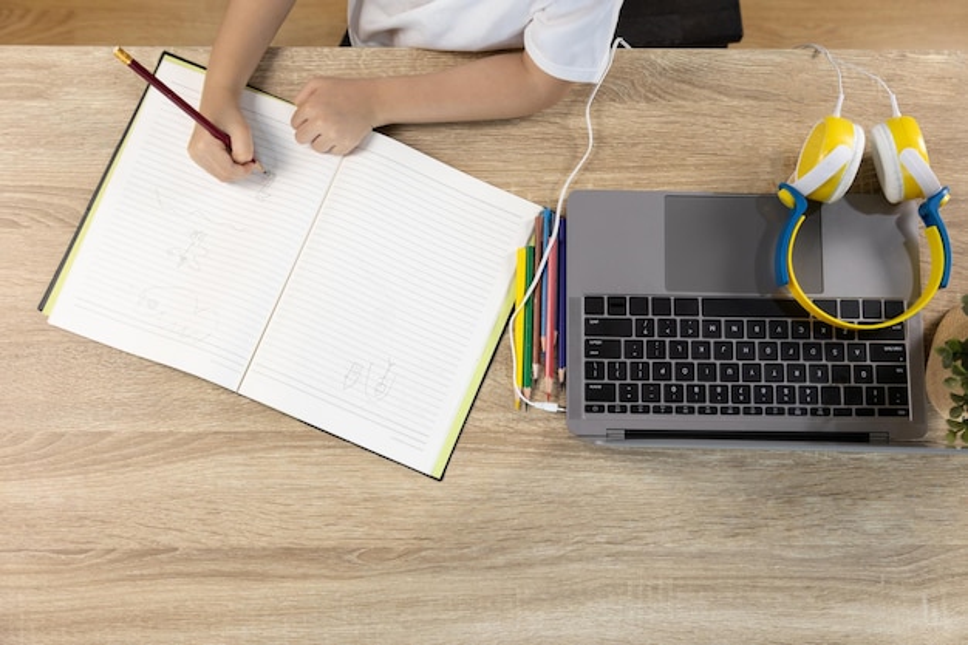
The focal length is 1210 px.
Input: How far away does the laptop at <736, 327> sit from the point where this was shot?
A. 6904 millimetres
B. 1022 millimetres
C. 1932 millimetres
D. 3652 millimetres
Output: B
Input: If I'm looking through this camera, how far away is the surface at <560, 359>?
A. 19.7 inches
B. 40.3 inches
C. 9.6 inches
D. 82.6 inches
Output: B
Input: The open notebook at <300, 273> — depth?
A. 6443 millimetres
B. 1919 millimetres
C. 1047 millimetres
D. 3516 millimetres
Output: C
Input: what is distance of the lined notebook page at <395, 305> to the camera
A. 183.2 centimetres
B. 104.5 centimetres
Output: B
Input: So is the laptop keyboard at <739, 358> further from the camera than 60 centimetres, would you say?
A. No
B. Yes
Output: B
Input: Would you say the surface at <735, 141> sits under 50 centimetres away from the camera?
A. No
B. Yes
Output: A
